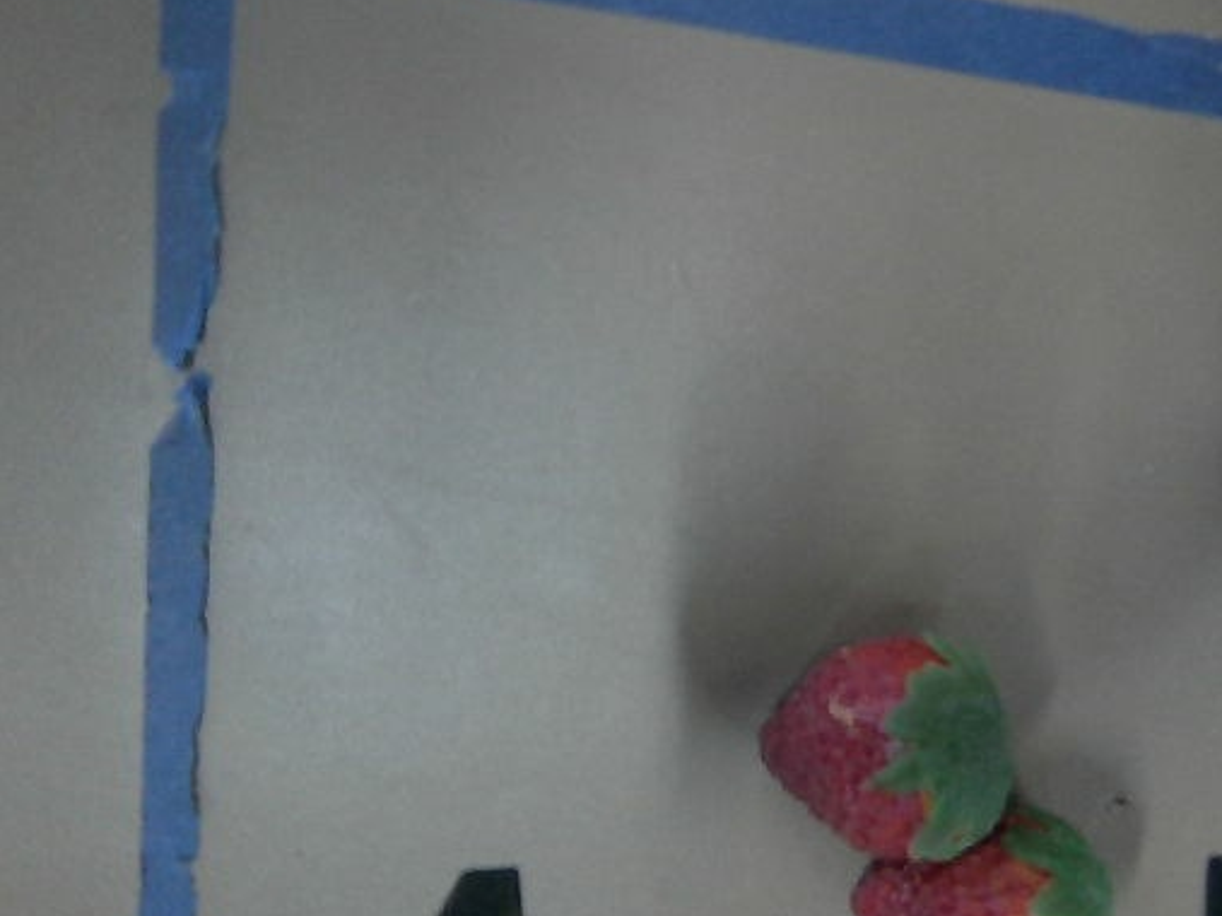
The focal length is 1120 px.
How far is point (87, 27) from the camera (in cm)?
15.1
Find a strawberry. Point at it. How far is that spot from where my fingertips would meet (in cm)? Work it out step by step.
Where the fingertips would meet: pixel (856, 888), depth ≈ 16.0 cm
Strawberry: pixel (890, 741), depth ≈ 14.8 cm
Ahead = object depth - fingertip depth = 14.8 - 16.0 = -1.2 cm
Right of the fingertips ≈ 0.4 cm
Down from the fingertips ≈ -2.4 cm
Distance = √(ahead² + right² + down²) = √((-1.2)² + 0.4² + (-2.4)²) = 2.7 cm
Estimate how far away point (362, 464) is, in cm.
16.7
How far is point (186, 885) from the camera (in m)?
0.187
